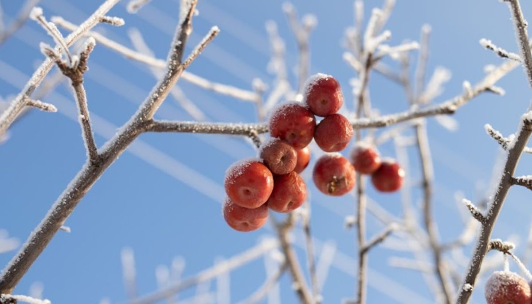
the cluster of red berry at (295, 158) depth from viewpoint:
0.39 metres
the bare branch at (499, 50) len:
0.02 metres
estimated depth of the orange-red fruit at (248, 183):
0.38 metres
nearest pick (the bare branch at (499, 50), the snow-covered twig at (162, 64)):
the bare branch
